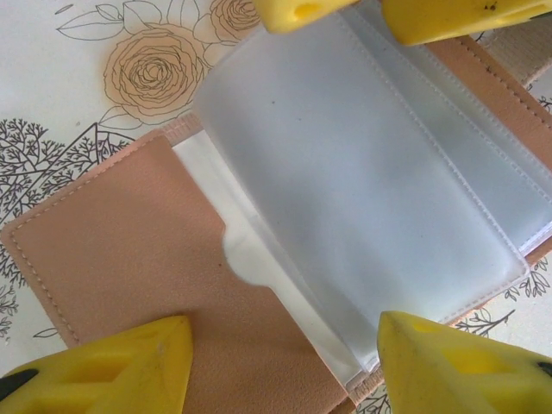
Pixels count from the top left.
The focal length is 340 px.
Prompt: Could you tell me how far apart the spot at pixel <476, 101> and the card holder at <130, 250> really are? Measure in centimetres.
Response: 11.5 cm

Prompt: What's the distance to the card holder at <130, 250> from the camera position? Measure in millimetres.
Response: 101 mm

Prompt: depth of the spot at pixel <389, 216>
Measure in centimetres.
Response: 9.3 cm

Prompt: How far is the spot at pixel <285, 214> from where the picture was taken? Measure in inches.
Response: 3.8 in

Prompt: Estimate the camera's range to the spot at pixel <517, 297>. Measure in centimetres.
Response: 10.3 cm

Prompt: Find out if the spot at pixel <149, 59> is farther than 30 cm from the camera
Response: No

